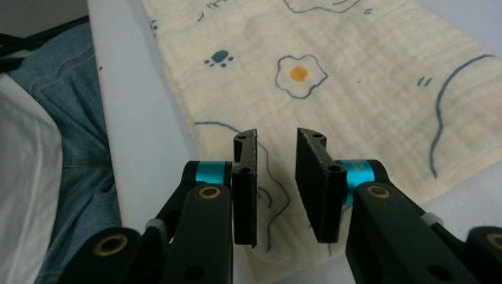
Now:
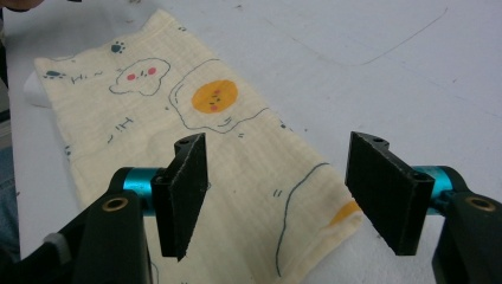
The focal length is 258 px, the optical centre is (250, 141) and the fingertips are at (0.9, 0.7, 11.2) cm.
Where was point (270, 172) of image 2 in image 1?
[411, 54]
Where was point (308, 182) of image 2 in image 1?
[474, 68]
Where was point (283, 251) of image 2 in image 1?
[444, 150]
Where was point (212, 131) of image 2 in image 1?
[326, 12]
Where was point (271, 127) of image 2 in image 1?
[416, 3]
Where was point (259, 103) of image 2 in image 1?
out of view
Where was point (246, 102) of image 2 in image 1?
out of view
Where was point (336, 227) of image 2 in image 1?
out of view
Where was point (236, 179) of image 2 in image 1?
[360, 67]
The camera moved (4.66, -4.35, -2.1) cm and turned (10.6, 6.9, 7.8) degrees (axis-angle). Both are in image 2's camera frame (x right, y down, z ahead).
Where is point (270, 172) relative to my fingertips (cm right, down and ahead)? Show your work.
In image 1: (411, 54)
Lens distortion: small
Corrected for the turn = (411, 54) rotated by (-10.6, -6.9, -7.8) degrees = (356, 91)
Shift in x = 356 - 270 = 86 px
Pixels from centre = 356 - 250 = 106 px
Depth = (focal length * move right - pixels from centre * move ahead) / shift = (258 * 4.66 - 106 * (-2.1)) / 86 = (1202.28 - (-222.6)) / 86 = 1424.88 / 86 = 16.6 cm
Right of the camera = (x - centre x) * depth / focal length = (270 - 250) * 16.6 / 258 = 1.3 cm
Down from the camera = (y - centre y) * depth / focal length = (172 - 141) * 16.6 / 258 = 2.0 cm
From the fingertips = (right, down, depth) - fingertips = (1.3, 2.0, 16.6) - (0.9, 0.7, 11.2) = (0.4, 1.3, 5.4) cm
Between the fingers? no
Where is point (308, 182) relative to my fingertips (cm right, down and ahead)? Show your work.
In image 1: (474, 68)
Lens distortion: small
Corrected for the turn = (474, 68) rotated by (-10.6, -6.9, -7.8) degrees = (410, 98)
Shift in x = 410 - 308 = 102 px
Pixels from centre = 410 - 250 = 160 px
Depth = (focal length * move right - pixels from centre * move ahead) / shift = (258 * 4.66 - 160 * (-2.1)) / 102 = (1202.28 - (-336)) / 102 = 1538.28 / 102 = 15.1 cm
Right of the camera = (x - centre x) * depth / focal length = (308 - 250) * 15.1 / 258 = 3.4 cm
Down from the camera = (y - centre y) * depth / focal length = (182 - 141) * 15.1 / 258 = 2.4 cm
From the fingertips = (right, down, depth) - fingertips = (3.4, 2.4, 15.1) - (0.9, 0.7, 11.2) = (2.5, 1.7, 3.9) cm
Between the fingers? no
